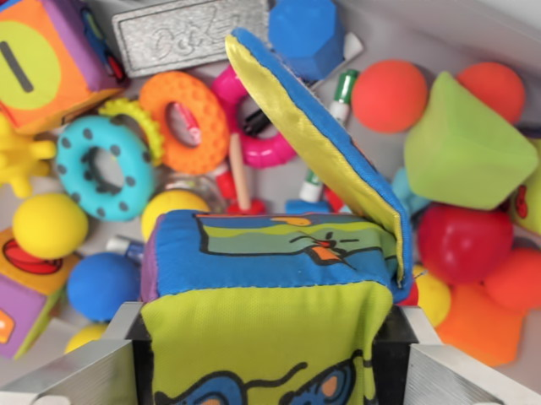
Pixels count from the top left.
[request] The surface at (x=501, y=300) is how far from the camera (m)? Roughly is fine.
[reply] 0.41 m
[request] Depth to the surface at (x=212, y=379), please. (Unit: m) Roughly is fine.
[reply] 0.09 m
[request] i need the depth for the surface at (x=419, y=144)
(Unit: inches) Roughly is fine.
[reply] 14 in
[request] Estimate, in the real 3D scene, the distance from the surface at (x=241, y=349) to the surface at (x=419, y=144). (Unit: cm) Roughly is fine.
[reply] 30 cm
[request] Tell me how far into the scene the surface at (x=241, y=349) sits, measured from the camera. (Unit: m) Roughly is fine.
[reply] 0.09 m
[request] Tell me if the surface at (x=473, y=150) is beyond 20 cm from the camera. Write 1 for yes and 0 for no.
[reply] 1
